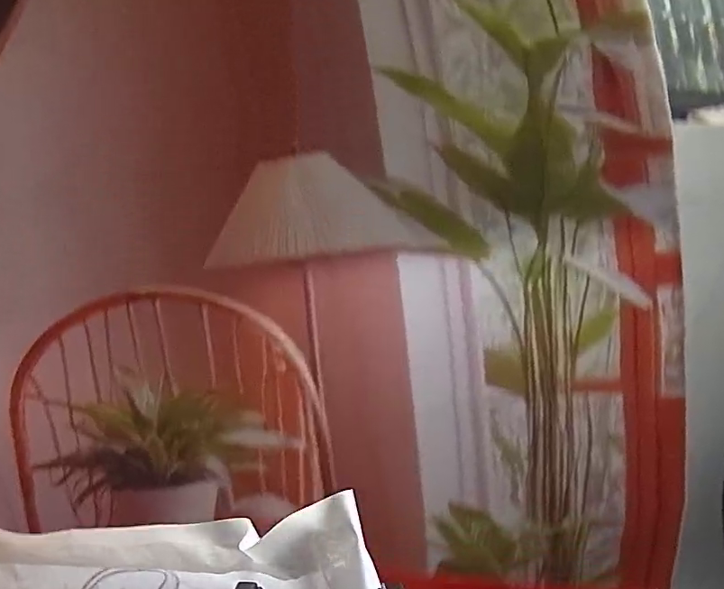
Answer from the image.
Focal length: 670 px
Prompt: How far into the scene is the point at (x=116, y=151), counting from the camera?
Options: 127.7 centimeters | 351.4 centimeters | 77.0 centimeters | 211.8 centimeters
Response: 77.0 centimeters

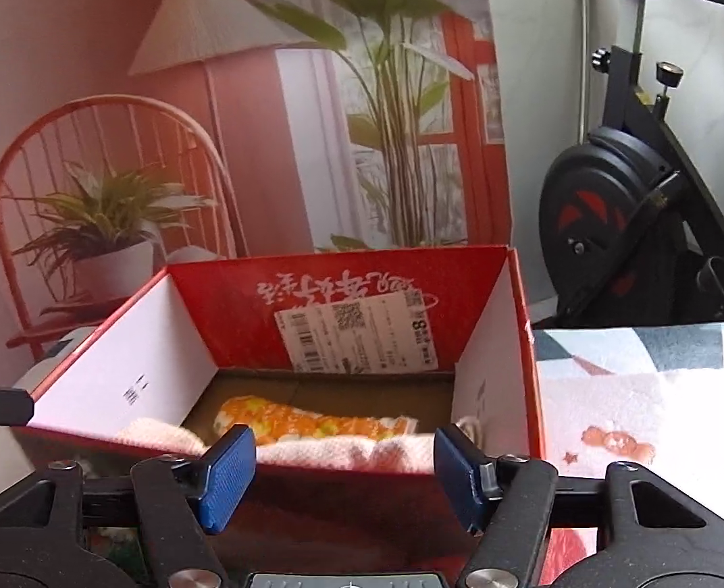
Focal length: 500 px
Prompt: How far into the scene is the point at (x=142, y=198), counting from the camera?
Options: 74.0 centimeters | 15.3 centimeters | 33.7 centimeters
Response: 74.0 centimeters

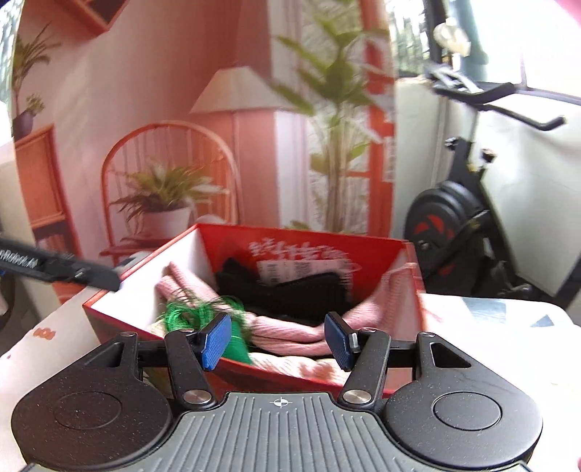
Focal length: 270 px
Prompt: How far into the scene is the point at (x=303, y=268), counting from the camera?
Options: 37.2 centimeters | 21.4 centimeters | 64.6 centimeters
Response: 37.2 centimeters

